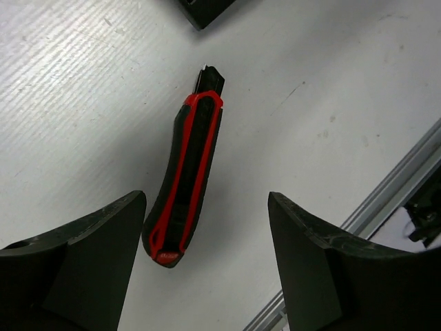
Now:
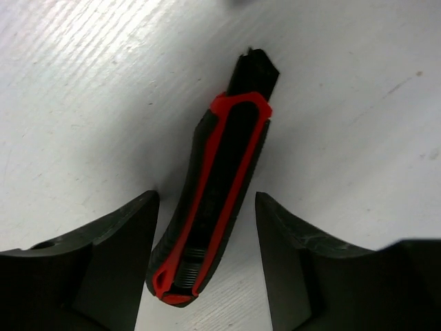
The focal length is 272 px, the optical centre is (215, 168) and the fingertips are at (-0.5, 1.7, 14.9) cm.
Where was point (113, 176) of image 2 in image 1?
[117, 157]
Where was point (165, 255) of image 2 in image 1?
[158, 214]
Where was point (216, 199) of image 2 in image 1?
[192, 167]
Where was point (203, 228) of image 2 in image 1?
[185, 192]
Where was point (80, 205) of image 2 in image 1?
[91, 182]
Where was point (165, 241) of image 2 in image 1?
[158, 202]
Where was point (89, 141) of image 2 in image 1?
[102, 130]
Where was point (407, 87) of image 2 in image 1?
[299, 91]
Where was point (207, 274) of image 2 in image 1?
[190, 232]
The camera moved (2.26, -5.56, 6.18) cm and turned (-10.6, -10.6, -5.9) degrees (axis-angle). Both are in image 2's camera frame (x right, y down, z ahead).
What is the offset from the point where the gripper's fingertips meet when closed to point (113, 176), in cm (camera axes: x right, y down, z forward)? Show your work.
Match in image 1: (117, 157)
Lens distortion: small
Corrected for the turn = (117, 157) rotated by (10.6, 10.6, 5.9) degrees = (173, 100)
Parallax in y = 100 - 176 = -76 px
Pixels from centre = 100 - 168 = -68 px
Depth = (focal length · move down - pixels from centre · move ahead) / parallax = (272 · (-5.56) - (-68) · 6.18) / (-76) = (-1512.32 - (-420.24)) / (-76) = -1092.08 / (-76) = 14.4 cm
Right of the camera = (x - centre x) · depth / focal length = (113 - 215) · 14.4 / 272 = -5.4 cm
Down from the camera = (y - centre y) · depth / focal length = (176 - 168) · 14.4 / 272 = 0.4 cm
Offset = (right, down, depth) - fingertips = (-5.4, 0.4, 14.4) - (-0.5, 1.7, 14.9) = (-4.9, -1.3, -0.5) cm
Between the fingers? maybe
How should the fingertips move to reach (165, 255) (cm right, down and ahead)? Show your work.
Match in image 1: (158, 214)
Lens distortion: small
Corrected for the turn = (158, 214) rotated by (10.6, 10.6, 5.9) degrees = (208, 159)
Parallax in y = 159 - 255 = -96 px
Pixels from centre = 159 - 168 = -9 px
Depth = (focal length · move down - pixels from centre · move ahead) / parallax = (272 · (-5.56) - (-9) · 6.18) / (-96) = (-1512.32 - (-55.62)) / (-96) = -1456.7 / (-96) = 15.2 cm
Right of the camera = (x - centre x) · depth / focal length = (165 - 215) · 15.2 / 272 = -2.8 cm
Down from the camera = (y - centre y) · depth / focal length = (255 - 168) · 15.2 / 272 = 4.9 cm
Offset = (right, down, depth) - fingertips = (-2.8, 4.9, 15.2) - (-0.5, 1.7, 14.9) = (-2.3, 3.2, 0.3) cm
Between the fingers? no
